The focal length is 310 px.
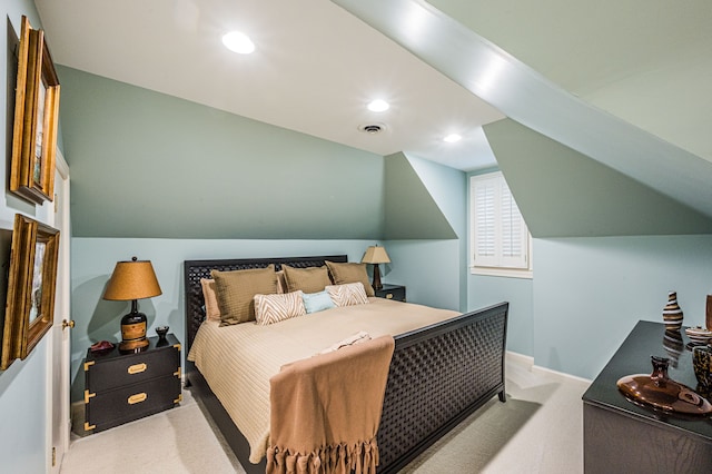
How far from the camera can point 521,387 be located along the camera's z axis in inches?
118

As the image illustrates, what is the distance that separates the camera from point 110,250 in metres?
2.77

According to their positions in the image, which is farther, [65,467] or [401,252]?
[401,252]

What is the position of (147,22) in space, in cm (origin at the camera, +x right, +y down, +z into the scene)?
(-97, -99, 144)

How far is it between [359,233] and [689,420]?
3726 millimetres

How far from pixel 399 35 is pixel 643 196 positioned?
242 cm

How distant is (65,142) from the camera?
2.12 metres

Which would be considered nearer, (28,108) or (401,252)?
(28,108)

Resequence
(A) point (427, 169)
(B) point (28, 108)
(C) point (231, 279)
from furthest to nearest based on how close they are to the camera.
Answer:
(A) point (427, 169), (C) point (231, 279), (B) point (28, 108)

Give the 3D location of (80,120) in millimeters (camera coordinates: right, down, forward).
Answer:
(-1819, -768, 2051)

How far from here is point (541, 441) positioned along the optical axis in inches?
86.0

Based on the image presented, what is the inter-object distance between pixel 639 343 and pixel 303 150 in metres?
2.90

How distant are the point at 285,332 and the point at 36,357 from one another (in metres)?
1.45

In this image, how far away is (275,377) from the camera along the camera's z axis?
4.35 ft

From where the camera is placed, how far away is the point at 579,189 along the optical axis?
271 cm

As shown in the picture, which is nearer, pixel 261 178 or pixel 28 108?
pixel 28 108

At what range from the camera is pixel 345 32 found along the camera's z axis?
1.49 meters

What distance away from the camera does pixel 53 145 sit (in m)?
1.10

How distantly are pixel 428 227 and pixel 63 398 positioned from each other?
3.87 meters

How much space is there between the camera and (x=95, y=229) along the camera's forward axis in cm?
265

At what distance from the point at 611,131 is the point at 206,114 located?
8.11 ft

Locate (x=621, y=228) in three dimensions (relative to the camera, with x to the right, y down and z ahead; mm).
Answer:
(2371, -75, 2773)

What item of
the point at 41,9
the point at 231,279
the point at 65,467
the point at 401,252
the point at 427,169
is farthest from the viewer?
the point at 401,252
